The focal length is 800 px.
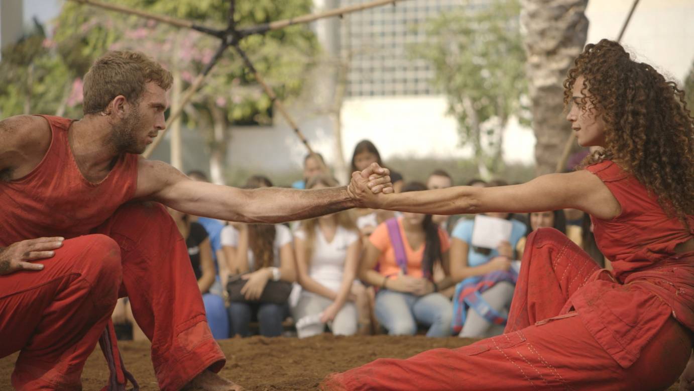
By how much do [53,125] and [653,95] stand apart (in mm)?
2696

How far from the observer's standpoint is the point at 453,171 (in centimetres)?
2319

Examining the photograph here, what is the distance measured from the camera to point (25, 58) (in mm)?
17500

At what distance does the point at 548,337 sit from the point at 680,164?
37.4 inches

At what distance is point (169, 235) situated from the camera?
148 inches

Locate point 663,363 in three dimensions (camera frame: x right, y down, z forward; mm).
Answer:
(1230, 651, 3104)

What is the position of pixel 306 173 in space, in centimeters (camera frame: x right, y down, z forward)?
(-40, -22, 788)

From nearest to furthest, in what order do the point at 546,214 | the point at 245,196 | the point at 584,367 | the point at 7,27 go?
the point at 584,367
the point at 245,196
the point at 546,214
the point at 7,27

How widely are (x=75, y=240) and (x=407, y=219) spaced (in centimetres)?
376

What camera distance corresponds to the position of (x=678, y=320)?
123 inches

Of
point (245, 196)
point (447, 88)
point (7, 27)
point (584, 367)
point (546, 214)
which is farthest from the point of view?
point (447, 88)

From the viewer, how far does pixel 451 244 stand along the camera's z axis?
673 cm

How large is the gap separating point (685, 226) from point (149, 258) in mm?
2349

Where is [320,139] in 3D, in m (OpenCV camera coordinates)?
(-0.88, -1.86, 26.48)

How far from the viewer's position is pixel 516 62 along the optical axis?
20.6 meters

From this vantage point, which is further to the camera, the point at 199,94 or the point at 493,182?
the point at 199,94

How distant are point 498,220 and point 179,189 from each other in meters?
3.54

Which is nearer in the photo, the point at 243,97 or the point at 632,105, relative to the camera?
the point at 632,105

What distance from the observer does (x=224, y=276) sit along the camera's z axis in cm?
676

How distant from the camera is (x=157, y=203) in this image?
12.8 ft

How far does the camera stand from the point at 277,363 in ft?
16.0

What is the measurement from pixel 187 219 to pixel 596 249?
322cm

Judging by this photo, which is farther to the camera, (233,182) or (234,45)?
(233,182)
